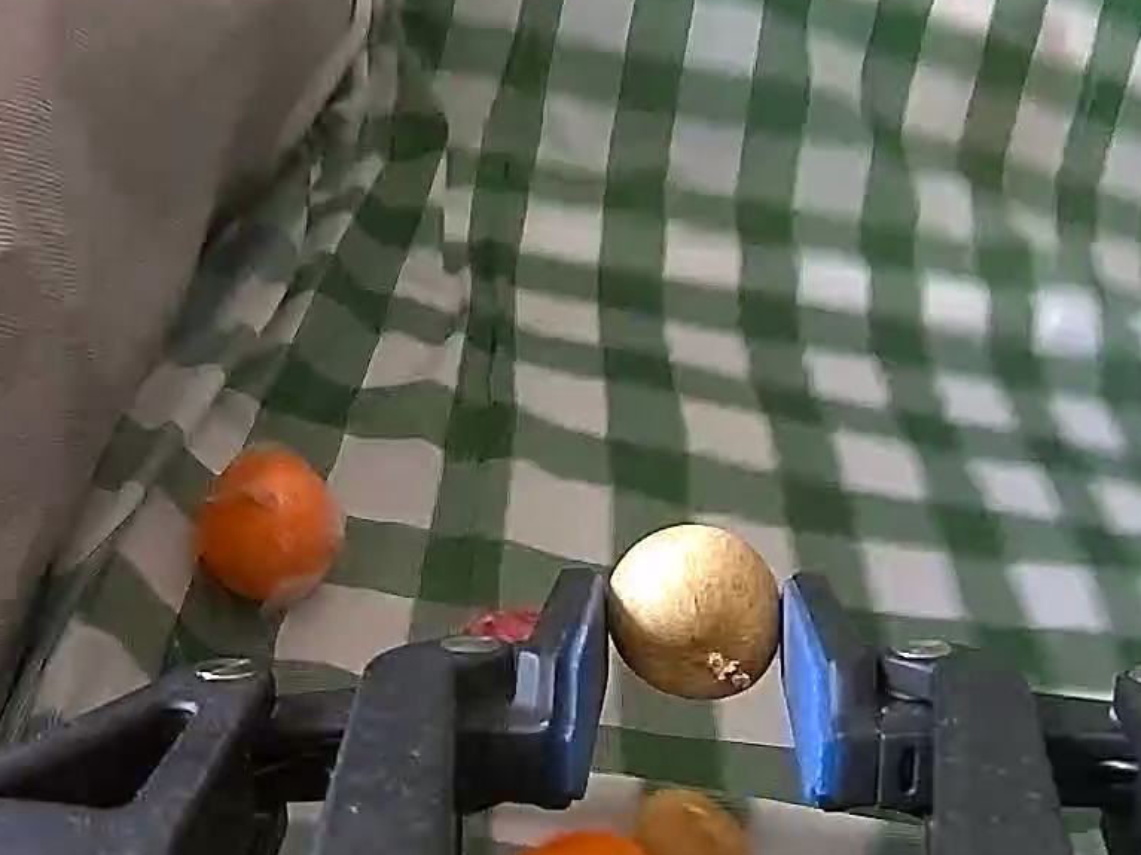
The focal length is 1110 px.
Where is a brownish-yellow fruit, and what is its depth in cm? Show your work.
Position in the image: (693, 597)
Opposite edges: (693, 525), (693, 698)
Apparent span = 698 − 525 = 173 px
Actual span ≈ 2.4 cm
Depth = focal length × actual span / apparent span = 1110 × 2.4 / 173 = 15.4 cm
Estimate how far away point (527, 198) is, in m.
0.472
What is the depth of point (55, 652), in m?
0.196
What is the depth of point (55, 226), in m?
0.188
